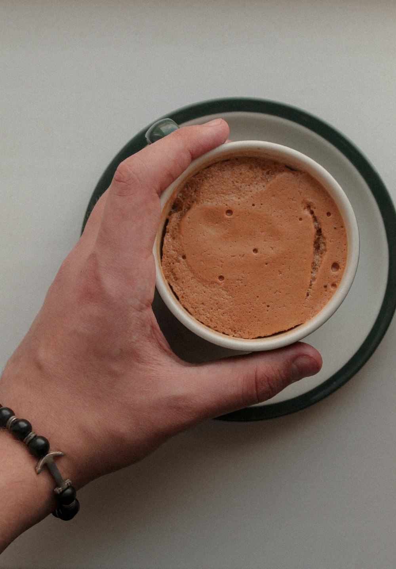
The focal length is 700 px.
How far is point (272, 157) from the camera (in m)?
0.295
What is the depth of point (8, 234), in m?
0.357
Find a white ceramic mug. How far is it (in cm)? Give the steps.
Pixel: (292, 163)
Opposite edges: (250, 350), (270, 142)
Apparent span = sqrt((270 - 250)^2 + (350 - 142)^2) = 209 px
Real span ≈ 8.7 cm
Depth = focal length * real span / apparent span = 700 * 8.7 / 209 = 29.1 cm
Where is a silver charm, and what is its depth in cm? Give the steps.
Pixel: (53, 470)
Opposite edges: (45, 455), (63, 490)
Apparent span = sqrt((63 - 45)^2 + (490 - 455)^2) = 39 px
Real span ≈ 1.6 cm
Depth = focal length * real span / apparent span = 700 * 1.6 / 39 = 28.7 cm
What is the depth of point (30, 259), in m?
0.357
